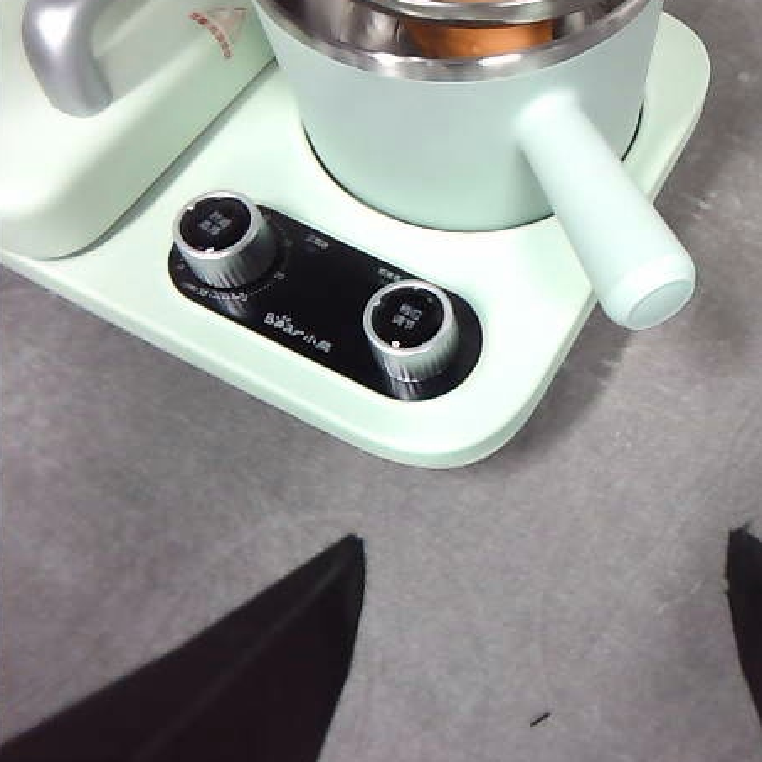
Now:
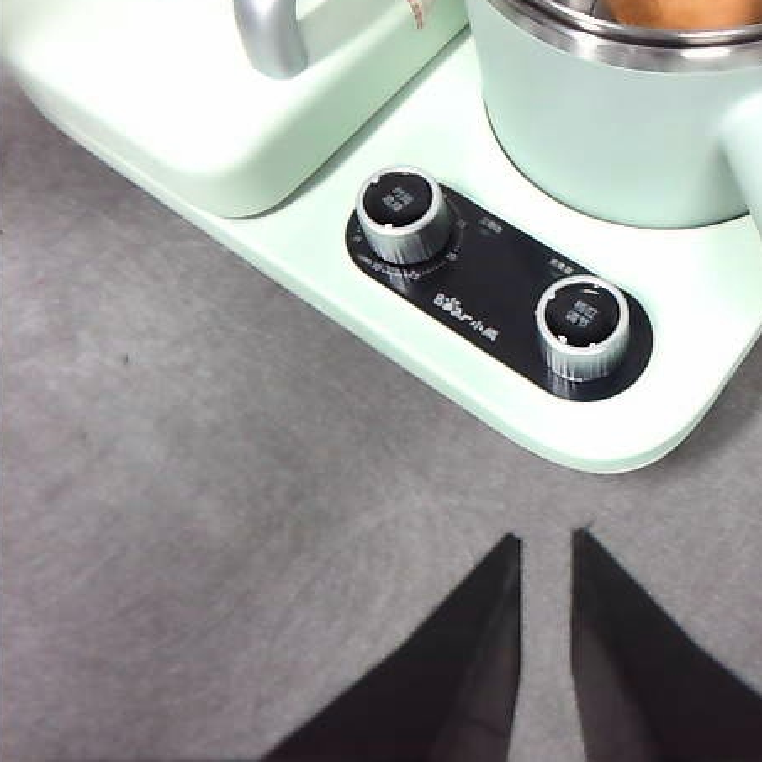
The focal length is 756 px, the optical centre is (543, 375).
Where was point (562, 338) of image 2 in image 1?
[394, 343]
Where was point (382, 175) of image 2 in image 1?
[197, 202]
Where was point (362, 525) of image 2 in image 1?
[218, 553]
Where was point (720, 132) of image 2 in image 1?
[517, 134]
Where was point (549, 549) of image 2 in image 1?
[410, 550]
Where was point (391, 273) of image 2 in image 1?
[218, 297]
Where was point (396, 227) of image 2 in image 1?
[216, 251]
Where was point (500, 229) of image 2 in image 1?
[326, 245]
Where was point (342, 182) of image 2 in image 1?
[162, 213]
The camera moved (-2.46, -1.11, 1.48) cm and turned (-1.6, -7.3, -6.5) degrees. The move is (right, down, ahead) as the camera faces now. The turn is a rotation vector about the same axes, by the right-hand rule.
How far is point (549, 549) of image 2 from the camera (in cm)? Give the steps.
Match in image 1: (410, 550)
Lens distortion: small
Without the rotation = (410, 550) rotated by (1.6, 7.3, 6.5) degrees = (491, 515)
Parallax in x = 491 − 549 = -58 px
Pixels from centre = 491 − 543 = -52 px
Depth = (focal length × move right − pixels from centre × move ahead) ÷ parallax = (756 × (-2.46) − (-52) × 1.48) ÷ (-58) = (-1859.76 − (-76.96)) ÷ (-58) = -1782.8 ÷ (-58) = 30.7 cm
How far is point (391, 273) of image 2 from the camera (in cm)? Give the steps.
Match in image 1: (218, 297)
Lens distortion: small
Without the rotation = (218, 297) rotated by (1.6, 7.3, 6.5) degrees = (337, 250)
Parallax in x = 337 − 391 = -54 px
Pixels from centre = 337 − 543 = -206 px
Depth = (focal length × move right − pixels from centre × move ahead) ÷ parallax = (756 × (-2.46) − (-206) × 1.48) ÷ (-54) = (-1859.76 − (-304.88)) ÷ (-54) = -1554.88 ÷ (-54) = 28.8 cm
